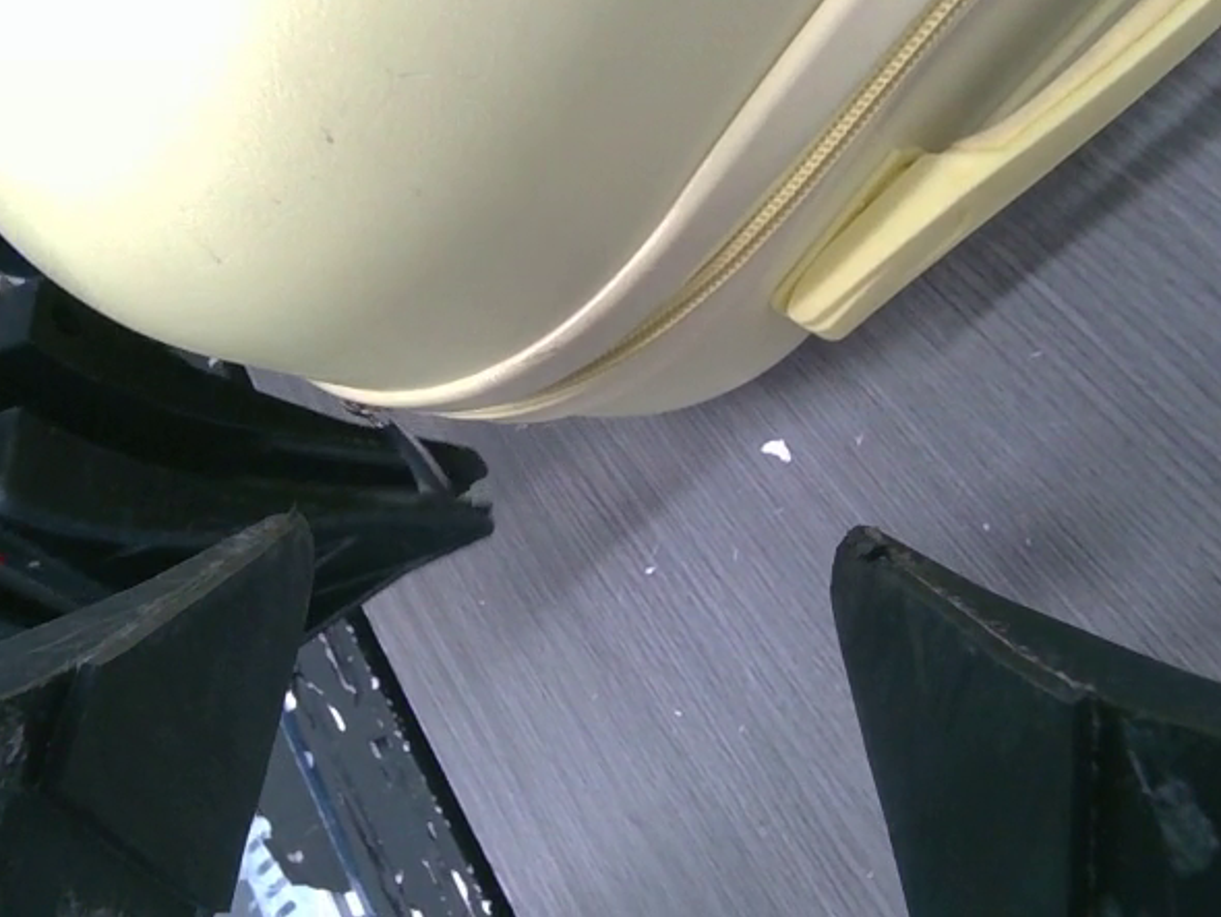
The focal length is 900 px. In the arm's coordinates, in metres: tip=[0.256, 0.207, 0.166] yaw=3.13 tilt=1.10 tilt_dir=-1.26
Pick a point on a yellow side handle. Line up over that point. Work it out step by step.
Yellow side handle: pixel (934, 205)
Where the gripper would land: (833, 549)
Gap right in the picture ≈ 0.052 m
Gap up in the picture ≈ 0.067 m
Picture right, in the arm's axes = (cos(yaw), sin(yaw)) = (cos(3.13), sin(3.13)) = (-1.000, 0.012)
Picture up, in the arm's axes = (-sin(yaw), cos(yaw)) = (-0.012, -1.000)
Move = gap right · picture right + gap up · picture up = 0.052 · (-1.000, 0.012) + 0.067 · (-0.012, -1.000) = (-0.053, -0.066) m
Target = tip + move = (0.256, 0.207) + (-0.053, -0.066) = (0.203, 0.141) m
Distance to move = √((-0.053)² + (-0.066)²) = 0.085 m
Already lined up (within 0.02 m)? 0.085 ≥ 0.02, so no
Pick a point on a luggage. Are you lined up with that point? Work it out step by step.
Luggage: pixel (489, 174)
Where the gripper would land: (833, 549)
Gap right in the picture ≈ 0.000 m
Gap up in the picture ≈ 0.056 m
Picture right, in the arm's axes = (cos(yaw), sin(yaw)) = (cos(3.13), sin(3.13)) = (-1.000, 0.012)
Picture up, in the arm's axes = (-sin(yaw), cos(yaw)) = (-0.012, -1.000)
Move = gap right · picture right + gap up · picture up = 0.000 · (-1.000, 0.012) + 0.056 · (-0.012, -1.000) = (-0.001, -0.056) m
Target = tip + move = (0.256, 0.207) + (-0.001, -0.056) = (0.255, 0.151) m
Distance to move = √((-0.001)² + (-0.056)²) = 0.056 m
Lined up (within 0.02 m)? 0.056 ≥ 0.02, so no
